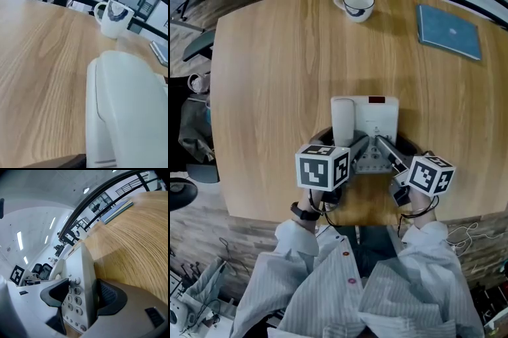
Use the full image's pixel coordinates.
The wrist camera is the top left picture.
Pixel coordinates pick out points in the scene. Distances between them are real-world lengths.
The straight-line distance between pixel (x=24, y=70) and pixel (x=29, y=101) is 0.06 metres.
Of pixel (x=29, y=101) and pixel (x=46, y=21), the one farther from the camera is pixel (x=46, y=21).
A string stretched from pixel (x=82, y=82) to pixel (x=56, y=117) would measure 0.07 metres.
The depth of pixel (x=56, y=117) is 0.15 metres.
A straight line from pixel (x=46, y=21) to pixel (x=122, y=26) would be 0.20 metres long.
Of the pair pixel (x=24, y=70) and pixel (x=122, y=26), the one farther out is pixel (x=122, y=26).
